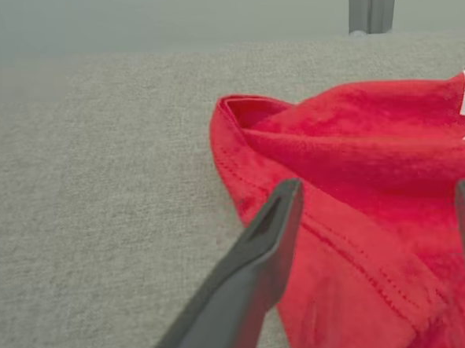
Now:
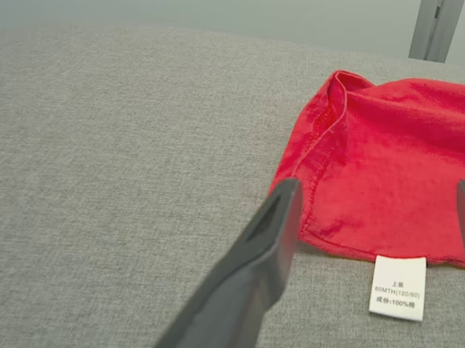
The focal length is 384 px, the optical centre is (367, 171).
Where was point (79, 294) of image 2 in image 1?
out of view
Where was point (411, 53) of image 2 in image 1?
[352, 20]
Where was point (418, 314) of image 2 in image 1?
out of view
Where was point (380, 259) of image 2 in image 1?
out of view
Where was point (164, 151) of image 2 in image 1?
out of view
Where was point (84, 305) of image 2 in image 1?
out of view
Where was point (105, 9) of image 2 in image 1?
out of view
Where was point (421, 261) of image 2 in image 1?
out of view
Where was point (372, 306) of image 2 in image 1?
out of view
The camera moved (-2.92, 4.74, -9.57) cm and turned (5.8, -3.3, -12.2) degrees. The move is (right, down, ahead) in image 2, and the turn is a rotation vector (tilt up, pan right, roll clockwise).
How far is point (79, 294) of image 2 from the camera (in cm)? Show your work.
Match in image 1: out of view, so can't triangulate
Depth by eye ≈ 16.3 cm
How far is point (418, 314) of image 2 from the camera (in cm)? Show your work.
Match in image 1: out of view, so can't triangulate
Depth by eye ≈ 17.9 cm
